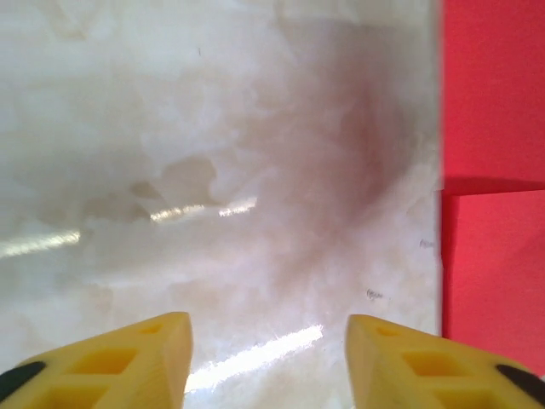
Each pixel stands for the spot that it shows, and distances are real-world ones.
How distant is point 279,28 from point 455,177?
0.123 m

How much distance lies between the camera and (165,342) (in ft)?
0.241

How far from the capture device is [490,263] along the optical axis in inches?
4.26

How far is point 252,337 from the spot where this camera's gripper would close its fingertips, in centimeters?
8.2

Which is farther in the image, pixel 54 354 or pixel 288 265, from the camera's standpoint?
pixel 288 265

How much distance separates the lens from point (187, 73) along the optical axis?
0.515 feet

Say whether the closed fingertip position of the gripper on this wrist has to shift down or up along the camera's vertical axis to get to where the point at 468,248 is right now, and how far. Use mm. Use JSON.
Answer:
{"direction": "up", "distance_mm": 21}

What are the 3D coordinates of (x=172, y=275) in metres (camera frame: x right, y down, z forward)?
(-0.043, 0.031, 0.154)

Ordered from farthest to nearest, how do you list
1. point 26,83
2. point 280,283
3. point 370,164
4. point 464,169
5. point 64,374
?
point 370,164 > point 280,283 > point 26,83 > point 464,169 > point 64,374

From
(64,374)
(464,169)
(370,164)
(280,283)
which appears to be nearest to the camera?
(64,374)

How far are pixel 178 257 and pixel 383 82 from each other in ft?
0.525

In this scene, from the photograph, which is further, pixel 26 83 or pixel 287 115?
pixel 287 115

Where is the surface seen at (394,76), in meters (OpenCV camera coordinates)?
(0.081, -0.083, 0.211)

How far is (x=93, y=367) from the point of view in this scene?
0.231 feet

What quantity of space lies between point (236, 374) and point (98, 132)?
0.427 feet

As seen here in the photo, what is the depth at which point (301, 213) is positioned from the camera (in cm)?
18.2

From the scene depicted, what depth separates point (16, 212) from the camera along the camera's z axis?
12.9 centimetres

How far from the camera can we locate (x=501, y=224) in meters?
0.106

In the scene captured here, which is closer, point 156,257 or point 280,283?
point 156,257

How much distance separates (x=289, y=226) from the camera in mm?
178

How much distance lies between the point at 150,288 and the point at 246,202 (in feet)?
0.198

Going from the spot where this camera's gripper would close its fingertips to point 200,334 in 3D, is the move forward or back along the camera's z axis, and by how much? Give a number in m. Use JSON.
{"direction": "forward", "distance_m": 0.065}

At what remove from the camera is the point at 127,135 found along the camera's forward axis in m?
0.146

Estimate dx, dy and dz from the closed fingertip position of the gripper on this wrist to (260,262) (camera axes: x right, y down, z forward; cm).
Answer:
(-0.4, -0.6, 7.8)

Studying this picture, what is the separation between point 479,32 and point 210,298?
0.477 ft

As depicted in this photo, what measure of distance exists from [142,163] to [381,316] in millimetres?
162

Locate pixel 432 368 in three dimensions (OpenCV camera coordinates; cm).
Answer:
(3.6, 3.5, 7.2)
